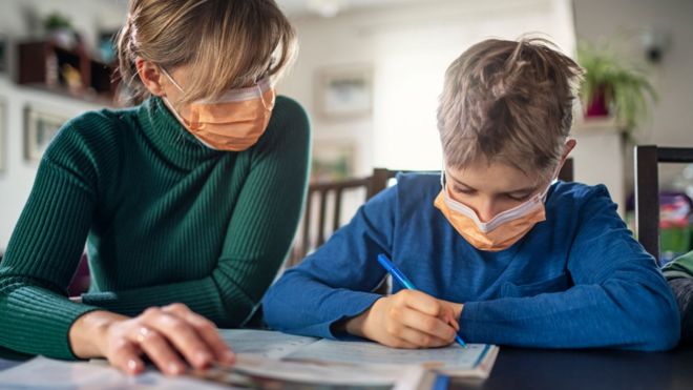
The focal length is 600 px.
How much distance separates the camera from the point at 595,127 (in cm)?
257

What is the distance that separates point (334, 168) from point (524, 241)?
14.4 ft

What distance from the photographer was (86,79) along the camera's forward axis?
4281mm

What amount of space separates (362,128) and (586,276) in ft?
14.7

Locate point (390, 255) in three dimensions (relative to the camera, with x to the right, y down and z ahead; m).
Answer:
(0.07, 0.10, 0.97)

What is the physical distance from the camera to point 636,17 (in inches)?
128

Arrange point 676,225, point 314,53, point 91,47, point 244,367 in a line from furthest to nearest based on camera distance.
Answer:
point 314,53 > point 91,47 > point 676,225 > point 244,367

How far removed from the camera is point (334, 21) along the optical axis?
542cm

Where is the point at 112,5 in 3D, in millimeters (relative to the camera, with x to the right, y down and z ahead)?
(-1874, -1516, 4812)

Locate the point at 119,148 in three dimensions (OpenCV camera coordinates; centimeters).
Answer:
(-38, -8, 99)

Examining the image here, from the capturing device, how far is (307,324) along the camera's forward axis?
792mm

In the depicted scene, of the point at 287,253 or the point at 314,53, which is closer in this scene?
the point at 287,253

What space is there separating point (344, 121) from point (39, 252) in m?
4.57

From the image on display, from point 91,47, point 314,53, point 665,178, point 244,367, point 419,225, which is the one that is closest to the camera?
point 244,367

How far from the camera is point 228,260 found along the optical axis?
100 centimetres

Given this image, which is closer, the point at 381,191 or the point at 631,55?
the point at 381,191

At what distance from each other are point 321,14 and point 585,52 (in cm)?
319

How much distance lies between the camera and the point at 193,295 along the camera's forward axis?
949 mm

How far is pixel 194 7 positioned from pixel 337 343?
0.54 metres

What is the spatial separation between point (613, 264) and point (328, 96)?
4.73 metres

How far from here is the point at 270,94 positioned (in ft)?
3.30

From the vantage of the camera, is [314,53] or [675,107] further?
[314,53]

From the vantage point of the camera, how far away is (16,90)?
13.1ft
